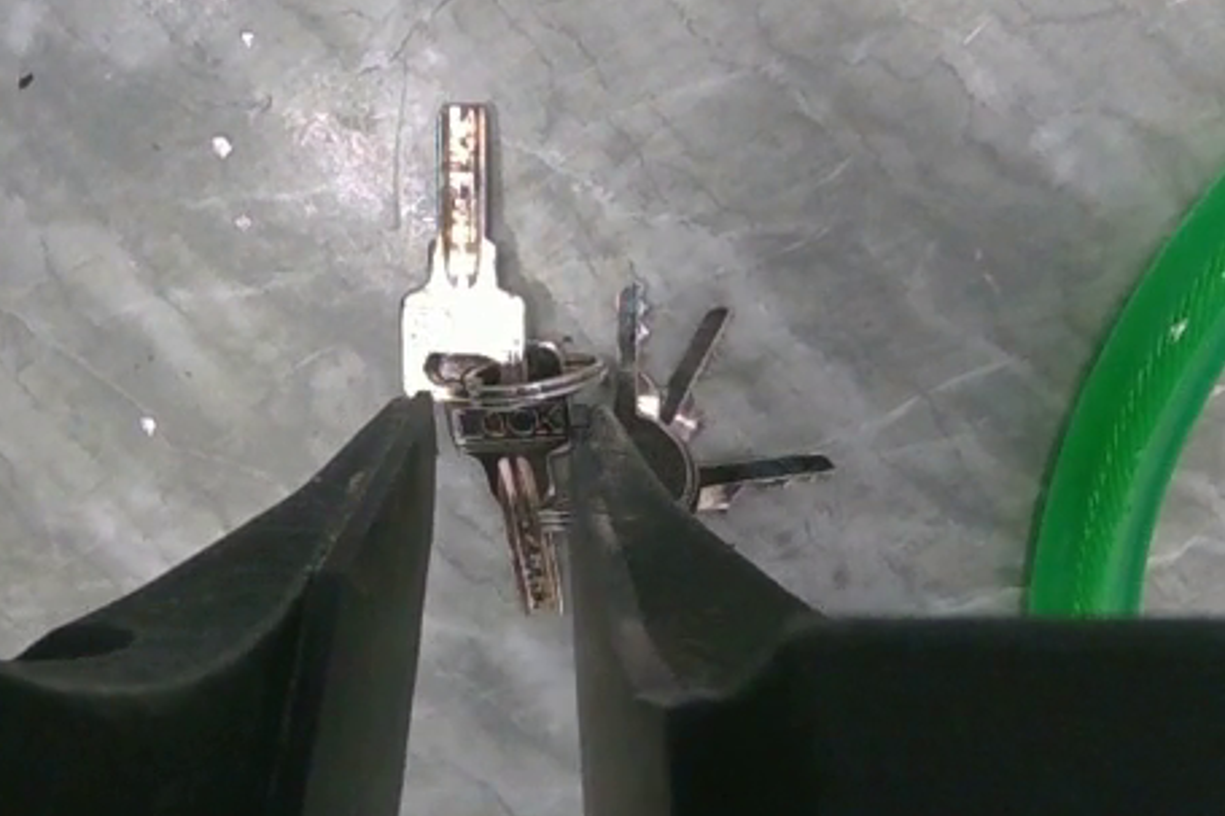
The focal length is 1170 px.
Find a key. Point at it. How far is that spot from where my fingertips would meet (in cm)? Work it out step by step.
Where the fingertips would meet: at (495, 427), depth ≈ 14.9 cm
Key: at (459, 311), depth ≈ 15.9 cm
Ahead = object depth - fingertip depth = 15.9 - 14.9 = 1.0 cm
Right of the fingertips ≈ -0.5 cm
Down from the fingertips ≈ -1.4 cm
Total distance = √(ahead² + right² + down²) = √(1.0² + (-0.5)² + (-1.4)²) = 1.8 cm
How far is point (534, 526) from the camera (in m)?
0.16
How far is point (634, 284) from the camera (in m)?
0.16
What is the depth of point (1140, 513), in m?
0.14
